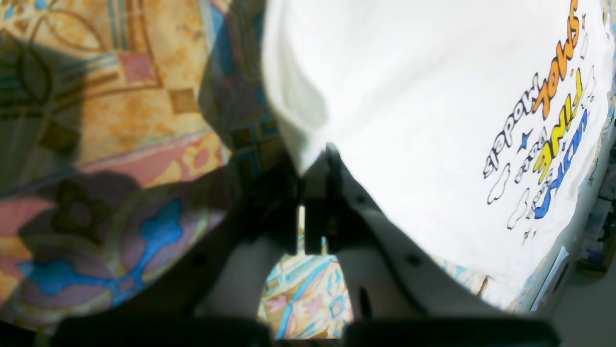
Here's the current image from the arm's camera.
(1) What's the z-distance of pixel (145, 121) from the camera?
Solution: The camera is 3.1 in from pixel (145, 121).
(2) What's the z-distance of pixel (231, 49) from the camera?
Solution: The camera is 3.4 in from pixel (231, 49).
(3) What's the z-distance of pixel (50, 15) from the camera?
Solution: The camera is 2.4 in from pixel (50, 15).
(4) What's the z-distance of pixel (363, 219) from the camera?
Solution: The camera is 3.0 in from pixel (363, 219).
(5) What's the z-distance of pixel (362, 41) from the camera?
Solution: The camera is 4.4 in from pixel (362, 41).
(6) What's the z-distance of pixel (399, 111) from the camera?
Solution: The camera is 5.5 in from pixel (399, 111).
